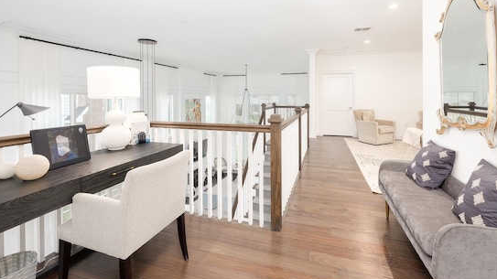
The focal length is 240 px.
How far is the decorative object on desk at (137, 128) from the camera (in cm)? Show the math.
Edges: (133, 111), (137, 143)
Actual span ≈ 32.1 cm
Span in the image = √((137 − 133)² + (143 − 111)²) = 32 px
Distance = focal length × actual span ÷ span in the image = 240 × 32.1 ÷ 32 = 240.8 cm
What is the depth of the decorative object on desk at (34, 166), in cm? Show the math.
Edges: (14, 167), (49, 167)
Actual span ≈ 19.8 cm
Span in the image = 49 − 14 = 35 px
Distance = focal length × actual span ÷ span in the image = 240 × 19.8 ÷ 35 = 135.8 cm
